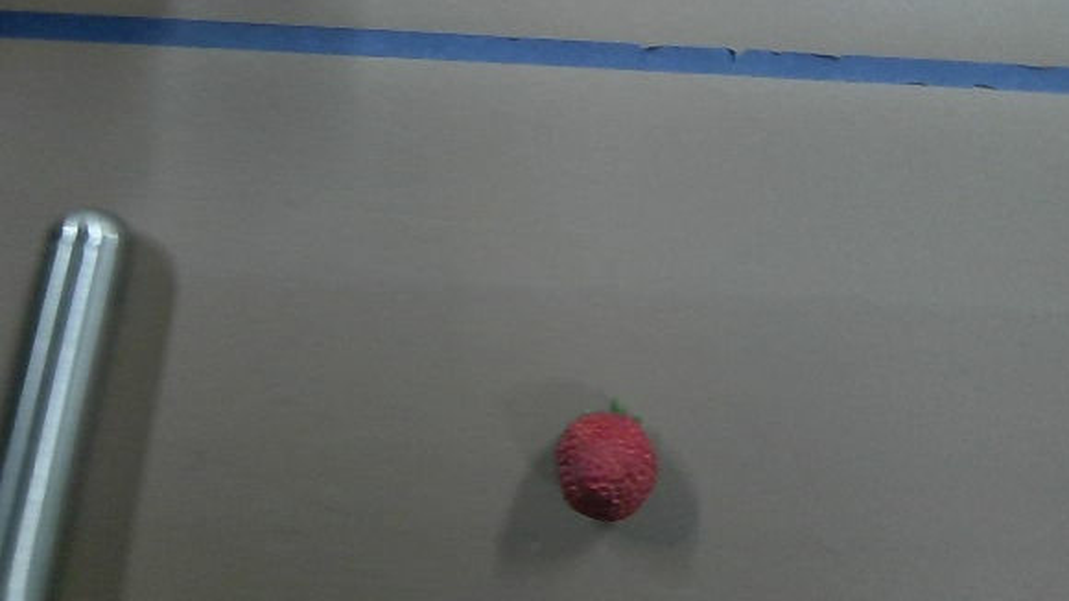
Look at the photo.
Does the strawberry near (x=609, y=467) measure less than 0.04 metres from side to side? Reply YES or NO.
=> YES
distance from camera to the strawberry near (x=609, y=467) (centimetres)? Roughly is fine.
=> Roughly 24 centimetres.
